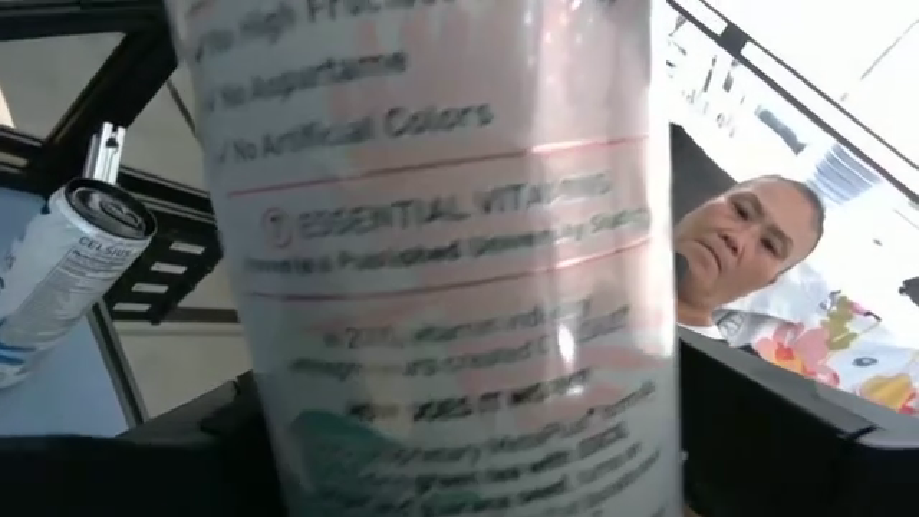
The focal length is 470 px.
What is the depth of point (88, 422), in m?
0.37
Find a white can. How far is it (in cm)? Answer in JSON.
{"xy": [435, 137], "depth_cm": 5.5}
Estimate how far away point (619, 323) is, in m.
0.07
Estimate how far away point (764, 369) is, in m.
0.08
